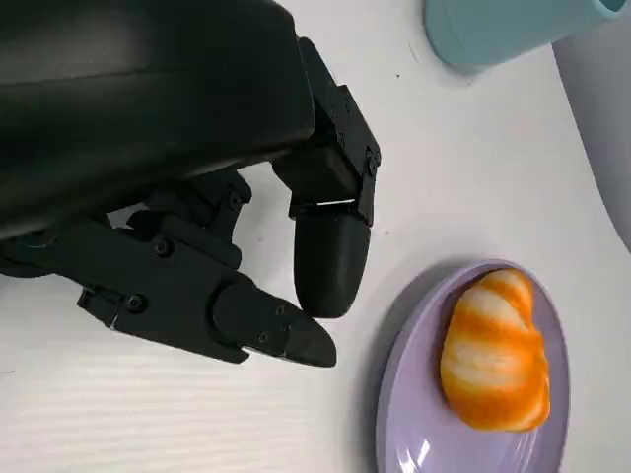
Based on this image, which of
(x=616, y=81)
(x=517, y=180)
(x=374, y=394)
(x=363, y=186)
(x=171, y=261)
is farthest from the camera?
(x=616, y=81)

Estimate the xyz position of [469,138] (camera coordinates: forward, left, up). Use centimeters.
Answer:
(29.0, -11.2, 7.5)

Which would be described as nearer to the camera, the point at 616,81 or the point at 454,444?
the point at 454,444

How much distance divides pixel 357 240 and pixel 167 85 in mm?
84

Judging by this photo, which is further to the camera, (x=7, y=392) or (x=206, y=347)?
(x=7, y=392)

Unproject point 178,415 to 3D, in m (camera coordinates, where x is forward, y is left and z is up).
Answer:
(0.169, 0.062, -0.078)

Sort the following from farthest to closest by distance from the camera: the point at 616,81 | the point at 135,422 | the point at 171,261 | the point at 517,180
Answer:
the point at 616,81 → the point at 517,180 → the point at 135,422 → the point at 171,261

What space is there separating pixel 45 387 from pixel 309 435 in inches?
4.90

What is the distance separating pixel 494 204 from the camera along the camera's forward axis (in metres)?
0.304

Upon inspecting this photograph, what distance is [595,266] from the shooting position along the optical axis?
40.0 centimetres

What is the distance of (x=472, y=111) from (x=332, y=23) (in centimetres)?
13.2

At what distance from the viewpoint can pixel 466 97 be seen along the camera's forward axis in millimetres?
290

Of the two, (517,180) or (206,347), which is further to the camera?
(517,180)

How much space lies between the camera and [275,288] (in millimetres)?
198

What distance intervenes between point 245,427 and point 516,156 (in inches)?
11.47

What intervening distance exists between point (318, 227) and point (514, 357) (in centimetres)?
16.5

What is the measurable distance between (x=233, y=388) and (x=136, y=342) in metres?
0.050

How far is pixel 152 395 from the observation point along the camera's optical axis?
0.538 ft

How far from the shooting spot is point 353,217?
131mm

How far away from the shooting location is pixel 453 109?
281 millimetres

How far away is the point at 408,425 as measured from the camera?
240 millimetres

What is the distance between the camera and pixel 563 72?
0.401 meters

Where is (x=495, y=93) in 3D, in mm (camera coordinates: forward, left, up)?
(311, -141, 118)
